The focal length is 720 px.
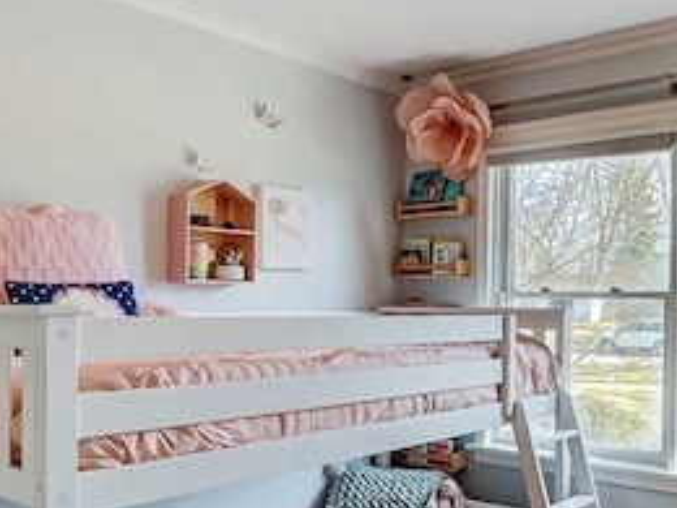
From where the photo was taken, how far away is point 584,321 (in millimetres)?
3082

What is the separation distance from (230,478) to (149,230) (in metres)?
1.38

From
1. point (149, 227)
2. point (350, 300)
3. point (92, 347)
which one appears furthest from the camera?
point (350, 300)

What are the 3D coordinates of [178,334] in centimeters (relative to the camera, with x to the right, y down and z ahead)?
(-34, 19, 178)

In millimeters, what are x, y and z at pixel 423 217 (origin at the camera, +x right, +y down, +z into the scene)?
(451, -184, 3701)

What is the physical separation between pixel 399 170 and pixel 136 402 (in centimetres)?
238

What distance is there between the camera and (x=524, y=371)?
2.70m

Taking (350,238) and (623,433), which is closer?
(623,433)

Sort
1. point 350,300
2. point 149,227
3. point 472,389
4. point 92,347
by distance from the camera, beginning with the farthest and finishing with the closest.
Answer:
point 350,300
point 149,227
point 472,389
point 92,347

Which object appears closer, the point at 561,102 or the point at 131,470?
the point at 131,470

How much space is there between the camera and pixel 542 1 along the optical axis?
2.67 m

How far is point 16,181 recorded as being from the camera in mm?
2727

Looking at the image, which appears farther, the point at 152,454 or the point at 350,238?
the point at 350,238

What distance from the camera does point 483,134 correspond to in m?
3.24

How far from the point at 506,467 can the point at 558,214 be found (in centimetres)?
122

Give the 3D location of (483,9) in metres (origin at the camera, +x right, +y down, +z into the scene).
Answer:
(0.58, -0.95, 2.81)

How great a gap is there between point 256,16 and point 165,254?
1.01 metres

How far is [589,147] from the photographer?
306 cm

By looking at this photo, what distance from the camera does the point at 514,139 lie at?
3.32 meters

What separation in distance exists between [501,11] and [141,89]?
1.39 metres

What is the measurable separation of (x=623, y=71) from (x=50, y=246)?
7.44 feet

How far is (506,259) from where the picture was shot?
342 centimetres

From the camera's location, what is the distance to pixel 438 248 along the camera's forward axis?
142 inches
